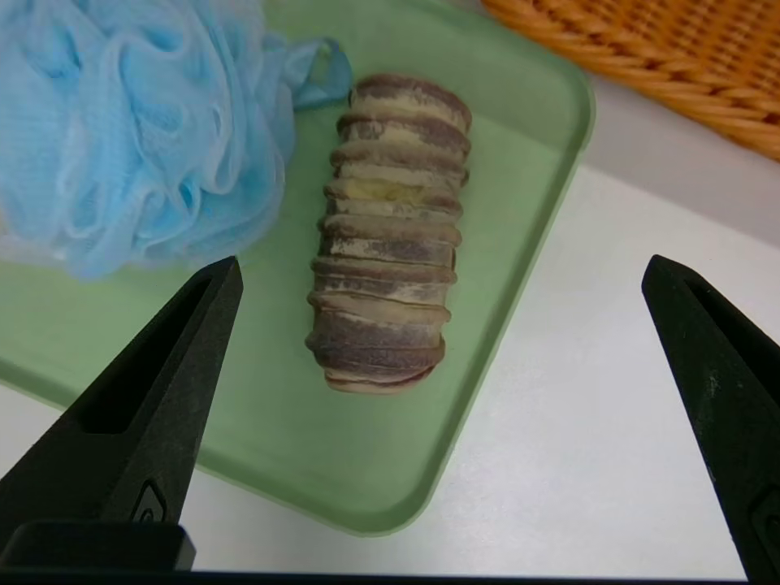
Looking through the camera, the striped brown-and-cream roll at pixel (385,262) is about 23.8 cm away.
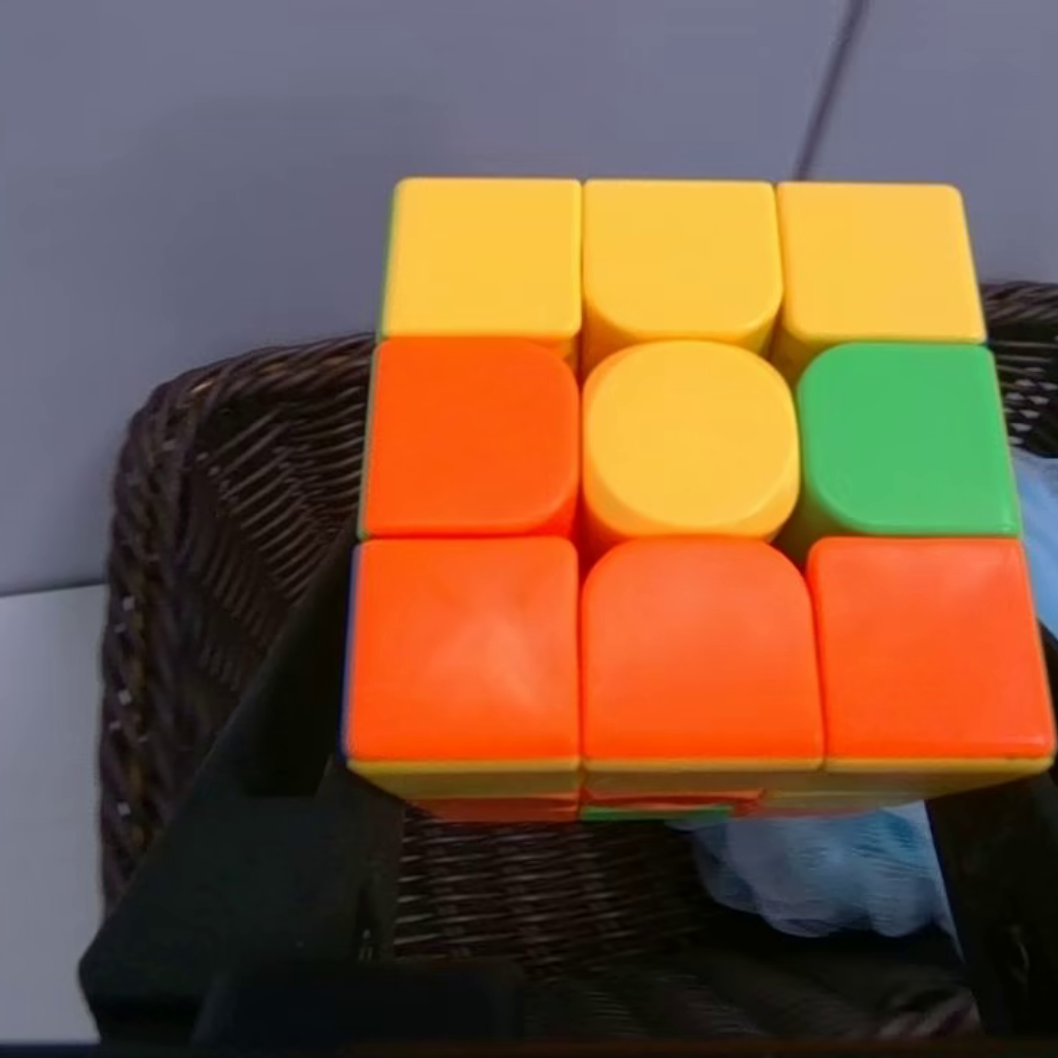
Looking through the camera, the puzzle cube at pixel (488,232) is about 9.2 cm away.
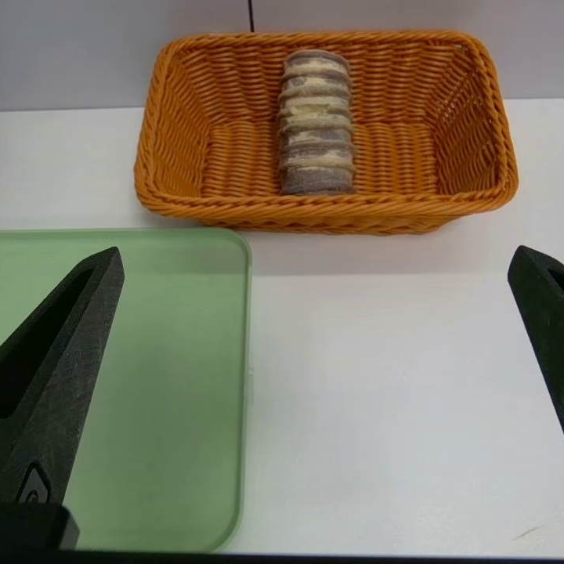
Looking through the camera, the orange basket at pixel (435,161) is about 48.4 cm away.
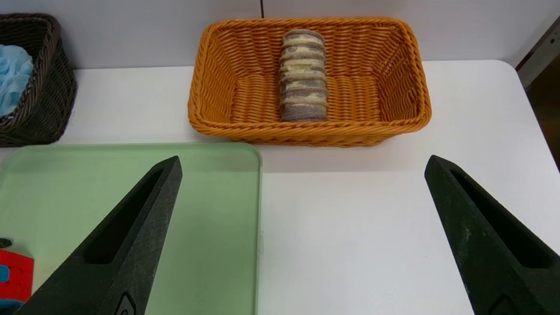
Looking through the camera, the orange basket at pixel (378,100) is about 48.2 cm away.
